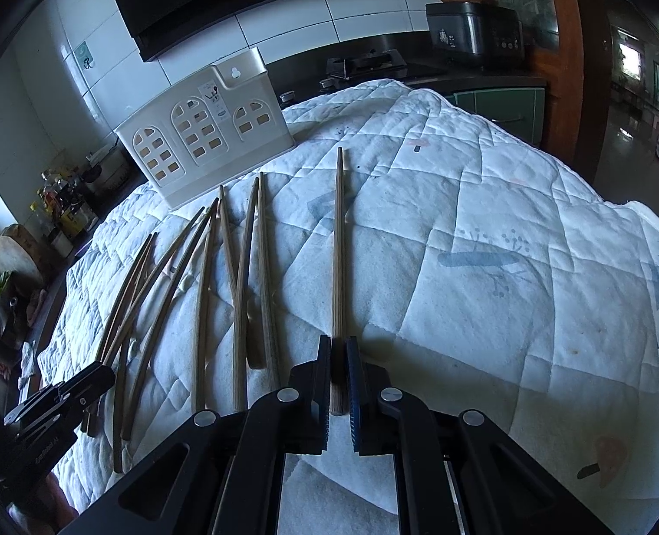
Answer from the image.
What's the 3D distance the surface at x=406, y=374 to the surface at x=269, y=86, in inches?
I get 12.0in.
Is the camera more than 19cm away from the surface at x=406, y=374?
No.
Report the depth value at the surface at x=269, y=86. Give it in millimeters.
Maybe 246mm.
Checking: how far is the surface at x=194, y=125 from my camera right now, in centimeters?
24.2cm or so.
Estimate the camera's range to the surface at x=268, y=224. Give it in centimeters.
It's 21.4cm away.
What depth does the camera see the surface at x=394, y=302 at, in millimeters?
Its depth is about 136mm.
